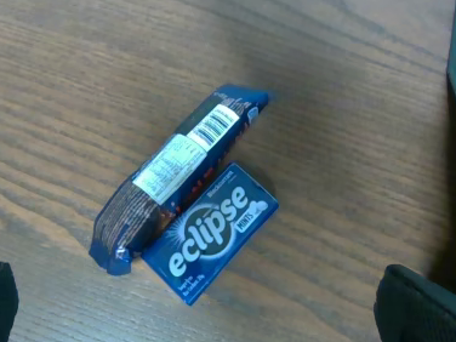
fingertip distance (the blue pack seen at (205, 237))	125 millimetres
